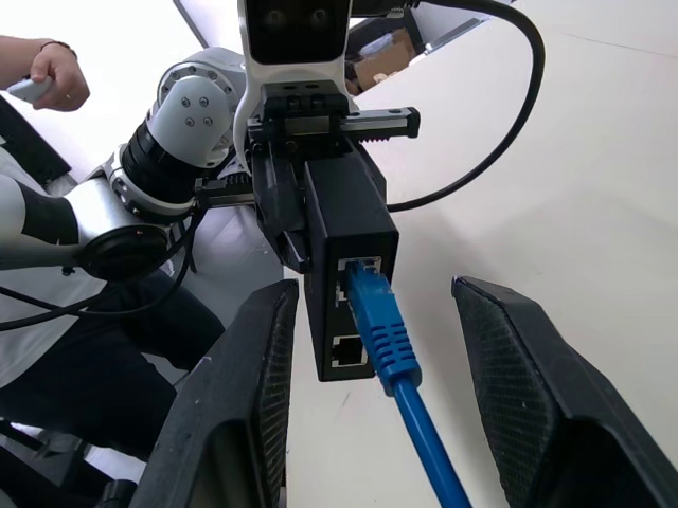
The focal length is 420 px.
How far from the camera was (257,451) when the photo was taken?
0.061 m

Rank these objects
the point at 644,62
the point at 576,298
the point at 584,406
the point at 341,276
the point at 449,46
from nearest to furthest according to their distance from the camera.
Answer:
1. the point at 584,406
2. the point at 341,276
3. the point at 576,298
4. the point at 644,62
5. the point at 449,46

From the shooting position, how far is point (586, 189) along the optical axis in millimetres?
280

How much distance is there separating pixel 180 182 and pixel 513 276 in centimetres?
22.4

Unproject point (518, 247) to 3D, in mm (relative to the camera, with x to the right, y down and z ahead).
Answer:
(122, -4, 275)

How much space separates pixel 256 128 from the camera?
15.9 centimetres

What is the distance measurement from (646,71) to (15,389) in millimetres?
853

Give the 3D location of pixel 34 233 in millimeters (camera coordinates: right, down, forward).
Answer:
(-191, -13, 265)

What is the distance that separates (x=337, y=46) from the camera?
0.159 m

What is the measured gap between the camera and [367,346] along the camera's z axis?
0.299 ft

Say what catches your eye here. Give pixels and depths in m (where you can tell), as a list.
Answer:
- small black box (344, 227): 0.109 m
- blue Ethernet cable (394, 350)

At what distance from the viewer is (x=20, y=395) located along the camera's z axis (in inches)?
24.41

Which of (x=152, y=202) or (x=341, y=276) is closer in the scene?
(x=341, y=276)

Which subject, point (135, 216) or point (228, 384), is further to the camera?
point (135, 216)

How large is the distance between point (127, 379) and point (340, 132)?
69.5 centimetres

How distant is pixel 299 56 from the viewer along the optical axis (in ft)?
0.523

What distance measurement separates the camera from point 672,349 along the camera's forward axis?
0.618 feet
